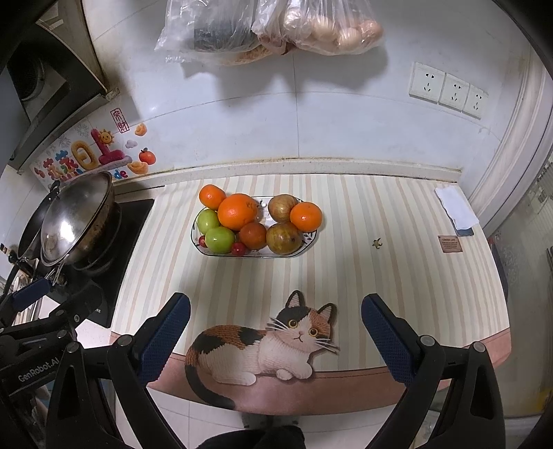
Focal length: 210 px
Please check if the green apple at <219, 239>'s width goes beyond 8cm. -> no
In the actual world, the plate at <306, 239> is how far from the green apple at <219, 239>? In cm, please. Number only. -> 17.3
